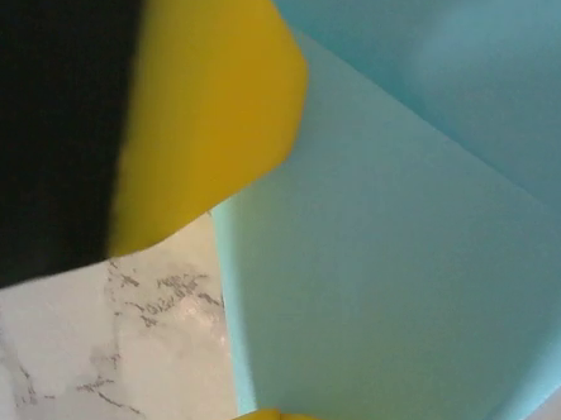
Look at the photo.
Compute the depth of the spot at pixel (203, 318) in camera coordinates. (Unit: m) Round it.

0.10 metres

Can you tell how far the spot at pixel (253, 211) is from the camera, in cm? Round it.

9 centimetres

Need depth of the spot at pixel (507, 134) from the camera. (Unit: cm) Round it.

8 centimetres

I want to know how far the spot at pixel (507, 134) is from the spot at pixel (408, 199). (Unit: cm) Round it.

2 centimetres

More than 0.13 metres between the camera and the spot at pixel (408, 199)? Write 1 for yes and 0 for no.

0

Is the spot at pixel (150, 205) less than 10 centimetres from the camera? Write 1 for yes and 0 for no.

1

